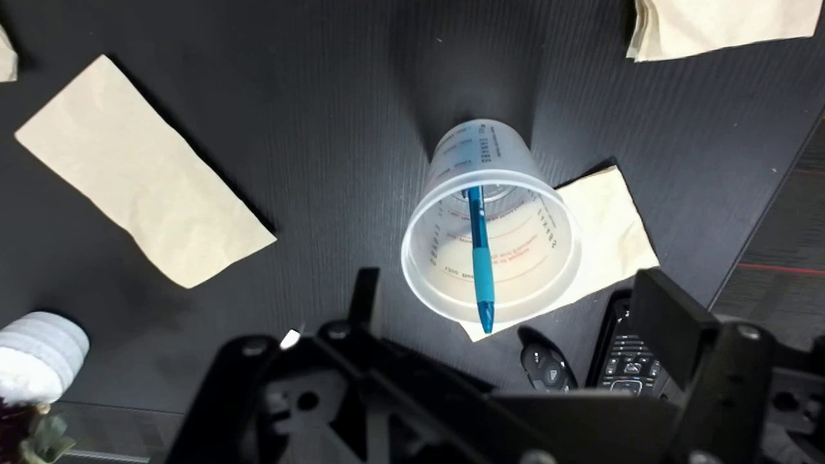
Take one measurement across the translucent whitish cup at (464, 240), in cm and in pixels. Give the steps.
Actual size ≈ 8.7 cm
Endpoints: (406, 279), (548, 186)
Size in the image = √((548 − 406)² + (279 − 186)²) = 170 px
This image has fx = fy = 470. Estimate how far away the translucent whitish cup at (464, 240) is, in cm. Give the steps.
Distance = focal length × actual size ÷ size in the image = 470 × 8.7 ÷ 170 = 24.1 cm
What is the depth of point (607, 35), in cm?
27.9
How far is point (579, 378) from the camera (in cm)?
44.6
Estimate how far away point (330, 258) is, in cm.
38.4
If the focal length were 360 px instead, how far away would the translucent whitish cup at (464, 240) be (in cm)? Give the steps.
Distance = focal length × actual size ÷ size in the image = 360 × 8.7 ÷ 170 = 18.4 cm
